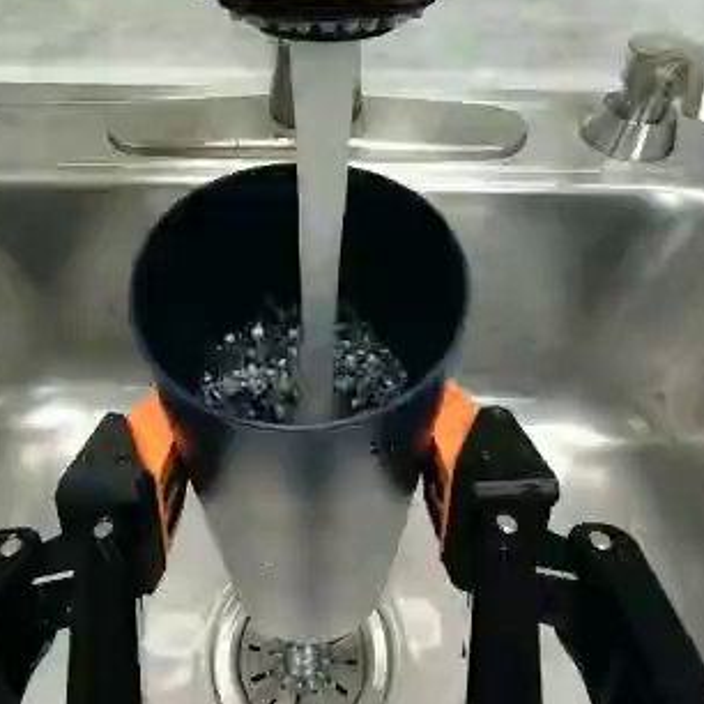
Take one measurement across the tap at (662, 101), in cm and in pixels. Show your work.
Physical size ≈ 7.3 cm
Edges: (631, 159), (696, 42)
Apparent size = √((696 - 631)² + (159 - 42)²) = 134 px
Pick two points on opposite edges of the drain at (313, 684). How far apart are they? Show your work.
Physical size ≈ 11.0 cm
Edges: (212, 672), (388, 694)
Apparent size = √((388 - 212)² + (694 - 672)²) = 177 px
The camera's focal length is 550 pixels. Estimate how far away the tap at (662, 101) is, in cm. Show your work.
Distance = focal length × physical size / apparent size = 550 × 7.3 / 134 = 30.0 cm
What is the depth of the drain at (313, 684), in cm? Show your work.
Distance = focal length × physical size / apparent size = 550 × 11.0 / 177 = 34.2 cm
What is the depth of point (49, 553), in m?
0.122
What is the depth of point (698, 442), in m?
0.353
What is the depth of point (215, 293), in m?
0.148
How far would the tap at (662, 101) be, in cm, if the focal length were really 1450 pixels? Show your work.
Distance = focal length × physical size / apparent size = 1450 × 7.3 / 134 = 79.0 cm
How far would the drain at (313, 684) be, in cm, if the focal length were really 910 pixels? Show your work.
Distance = focal length × physical size / apparent size = 910 × 11.0 / 177 = 56.6 cm
